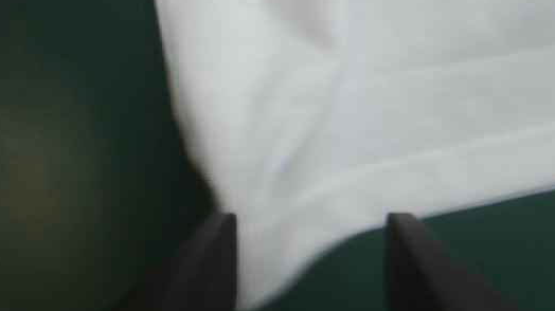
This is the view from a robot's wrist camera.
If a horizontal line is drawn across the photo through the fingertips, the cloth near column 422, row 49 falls above it.
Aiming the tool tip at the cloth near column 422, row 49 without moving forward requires 1.4 inches to the right and 1.2 inches up.
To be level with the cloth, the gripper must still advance 2.8 inches.
